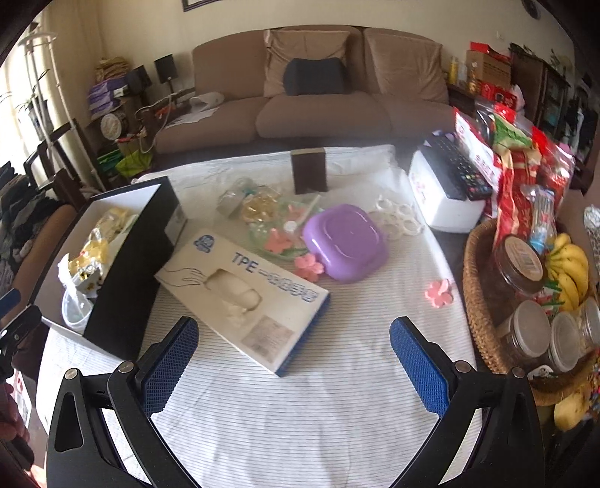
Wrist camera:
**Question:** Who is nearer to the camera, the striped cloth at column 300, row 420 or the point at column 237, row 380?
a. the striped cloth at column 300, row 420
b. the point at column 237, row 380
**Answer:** a. the striped cloth at column 300, row 420

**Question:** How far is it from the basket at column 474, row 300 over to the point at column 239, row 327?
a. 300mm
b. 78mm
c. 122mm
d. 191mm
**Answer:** a. 300mm

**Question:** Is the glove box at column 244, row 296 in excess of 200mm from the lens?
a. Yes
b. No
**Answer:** a. Yes

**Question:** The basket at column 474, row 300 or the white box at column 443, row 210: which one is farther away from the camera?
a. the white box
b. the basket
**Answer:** a. the white box

